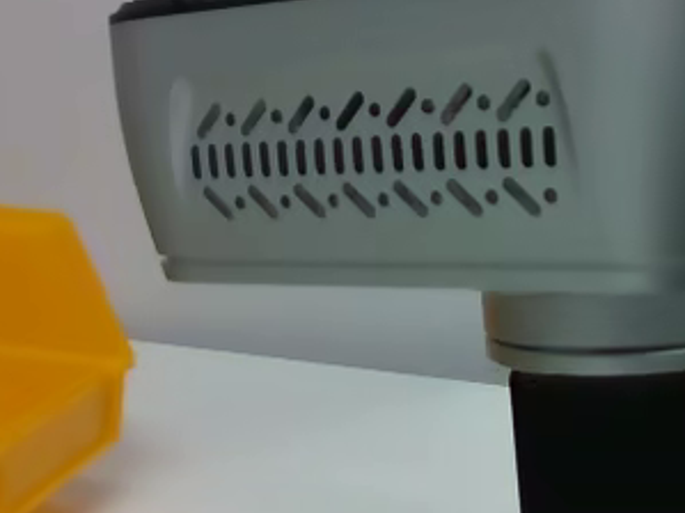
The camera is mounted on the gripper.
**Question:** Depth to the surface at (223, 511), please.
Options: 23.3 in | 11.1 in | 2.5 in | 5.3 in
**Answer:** 23.3 in

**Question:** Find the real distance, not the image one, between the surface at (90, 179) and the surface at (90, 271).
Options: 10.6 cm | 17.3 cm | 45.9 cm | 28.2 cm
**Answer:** 28.2 cm

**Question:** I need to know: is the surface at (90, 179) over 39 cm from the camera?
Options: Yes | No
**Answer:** Yes

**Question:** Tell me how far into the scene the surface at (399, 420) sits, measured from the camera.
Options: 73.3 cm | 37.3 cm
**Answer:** 73.3 cm

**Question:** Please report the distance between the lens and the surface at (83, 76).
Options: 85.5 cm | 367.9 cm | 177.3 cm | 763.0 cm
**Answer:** 85.5 cm

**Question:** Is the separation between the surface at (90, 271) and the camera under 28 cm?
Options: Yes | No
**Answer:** No

